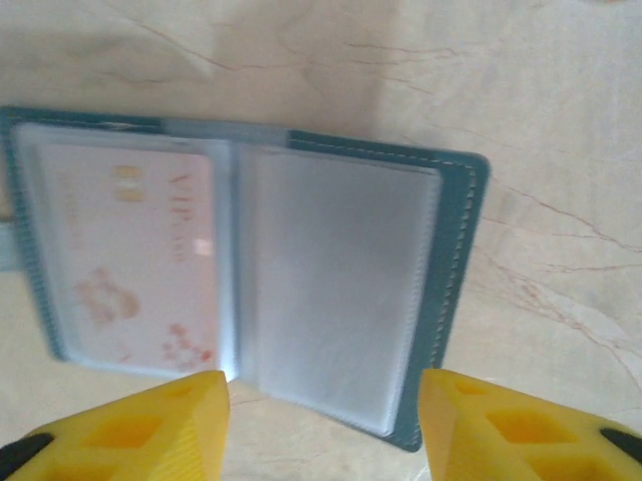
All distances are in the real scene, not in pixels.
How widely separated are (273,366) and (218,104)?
0.09 metres

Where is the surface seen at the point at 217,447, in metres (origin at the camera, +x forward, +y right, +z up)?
(0.085, -0.021, -0.044)

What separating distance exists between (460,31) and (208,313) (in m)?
0.12

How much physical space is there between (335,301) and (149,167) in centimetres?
7.1

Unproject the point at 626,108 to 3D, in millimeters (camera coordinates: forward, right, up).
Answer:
(115, 91, 39)

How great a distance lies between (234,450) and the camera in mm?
184

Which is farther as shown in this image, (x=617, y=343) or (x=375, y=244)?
(x=617, y=343)

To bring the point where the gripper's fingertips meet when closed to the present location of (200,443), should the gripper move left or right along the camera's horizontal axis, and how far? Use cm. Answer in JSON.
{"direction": "left", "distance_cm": 2.4}

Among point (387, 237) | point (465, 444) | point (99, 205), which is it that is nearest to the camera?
point (465, 444)

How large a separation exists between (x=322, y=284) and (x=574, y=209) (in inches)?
3.38

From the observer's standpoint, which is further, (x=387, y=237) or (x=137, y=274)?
(x=137, y=274)

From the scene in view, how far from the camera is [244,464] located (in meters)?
0.19

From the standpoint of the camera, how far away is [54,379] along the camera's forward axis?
0.578ft

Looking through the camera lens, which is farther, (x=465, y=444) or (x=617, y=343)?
(x=617, y=343)

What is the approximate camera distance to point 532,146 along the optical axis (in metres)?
0.12

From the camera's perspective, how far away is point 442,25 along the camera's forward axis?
0.11 meters

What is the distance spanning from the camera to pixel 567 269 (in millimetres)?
136

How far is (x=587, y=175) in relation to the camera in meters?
0.12

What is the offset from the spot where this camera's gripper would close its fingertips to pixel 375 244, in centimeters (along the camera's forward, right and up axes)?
(1.8, 1.5, 3.4)

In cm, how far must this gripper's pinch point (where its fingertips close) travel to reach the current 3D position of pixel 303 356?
4.2

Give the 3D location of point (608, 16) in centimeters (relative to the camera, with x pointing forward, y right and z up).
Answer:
(10.7, 8.0, 6.2)

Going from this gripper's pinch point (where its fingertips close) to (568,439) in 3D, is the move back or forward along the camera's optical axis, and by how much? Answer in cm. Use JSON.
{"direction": "back", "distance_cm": 3.2}

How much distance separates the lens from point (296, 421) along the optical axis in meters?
0.17

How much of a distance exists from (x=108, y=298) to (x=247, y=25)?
0.343 ft

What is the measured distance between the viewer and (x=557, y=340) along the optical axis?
5.79 inches

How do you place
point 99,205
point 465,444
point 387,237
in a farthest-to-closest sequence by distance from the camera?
point 99,205
point 387,237
point 465,444

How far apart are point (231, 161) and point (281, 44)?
3.8 cm
